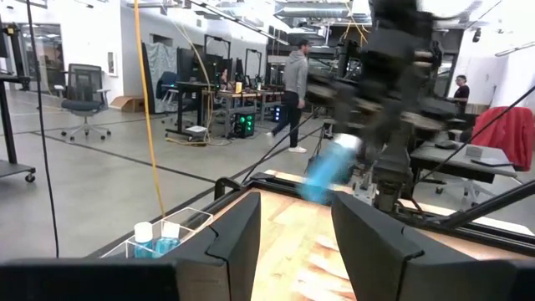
1. Break down the path from the hand to the white cap @ <144, 227> into its three gripper-frame parts. (in mm)
189 millimetres to the left, 173 millimetres down, 226 millimetres forward
2. how far ahead of the gripper tips is the blue bottle @ <331, 163> along its axis
(in mm)
Approx. 163 millimetres
3. For the next grasp on the blue bottle @ <331, 163>, shift left or shift right?
Right
